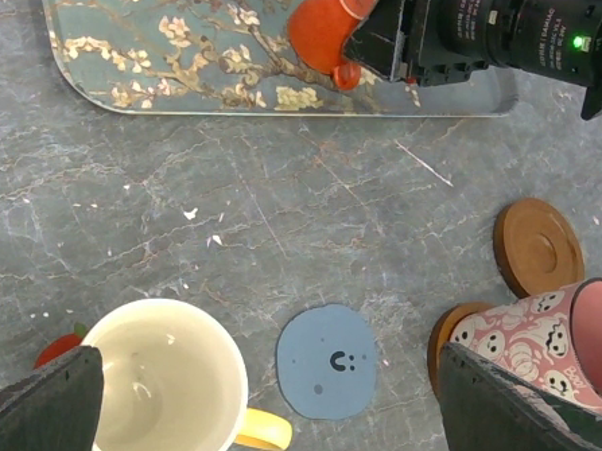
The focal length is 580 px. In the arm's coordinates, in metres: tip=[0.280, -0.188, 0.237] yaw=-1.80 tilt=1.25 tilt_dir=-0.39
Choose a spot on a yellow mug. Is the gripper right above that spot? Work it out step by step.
Yellow mug: pixel (175, 415)
Where the gripper would land: (104, 430)
Gap right in the picture ≈ 0.035 m
Gap up in the picture ≈ 0.007 m
Picture right, in the arm's axes = (cos(yaw), sin(yaw)) = (cos(-1.80), sin(-1.80)) = (-0.227, -0.974)
Picture up, in the arm's axes = (-sin(yaw), cos(yaw)) = (0.974, -0.227)
Move = gap right × picture right + gap up × picture up = 0.035 × (-0.227, -0.974) + 0.007 × (0.974, -0.227) = (-0.001, -0.036) m
Target = tip + move = (0.280, -0.188) + (-0.001, -0.036) = (0.279, -0.224) m
Distance to move = √((-0.001)² + (-0.036)²) = 0.036 m
Lined up (within 0.02 m)? 0.036 ≥ 0.02, so no
